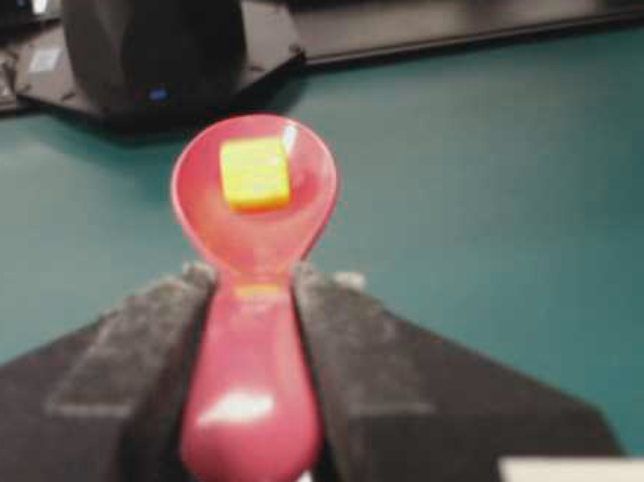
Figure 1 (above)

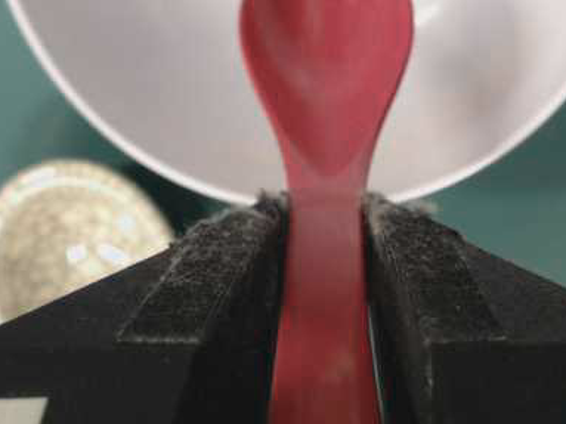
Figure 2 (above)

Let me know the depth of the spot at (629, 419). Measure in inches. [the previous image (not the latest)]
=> 15.5 inches
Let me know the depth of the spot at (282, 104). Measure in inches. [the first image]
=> 25.7 inches
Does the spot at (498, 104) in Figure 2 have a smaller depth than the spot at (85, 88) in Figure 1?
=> yes
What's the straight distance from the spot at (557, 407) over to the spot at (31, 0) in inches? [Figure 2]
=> 7.3 inches
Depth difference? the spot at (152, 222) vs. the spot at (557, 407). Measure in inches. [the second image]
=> 8.2 inches
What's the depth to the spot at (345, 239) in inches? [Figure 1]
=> 20.2 inches
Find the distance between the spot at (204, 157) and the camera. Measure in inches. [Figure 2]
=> 9.4 inches
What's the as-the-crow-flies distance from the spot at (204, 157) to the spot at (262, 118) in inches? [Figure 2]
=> 0.9 inches
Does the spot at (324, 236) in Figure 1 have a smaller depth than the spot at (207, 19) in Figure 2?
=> no
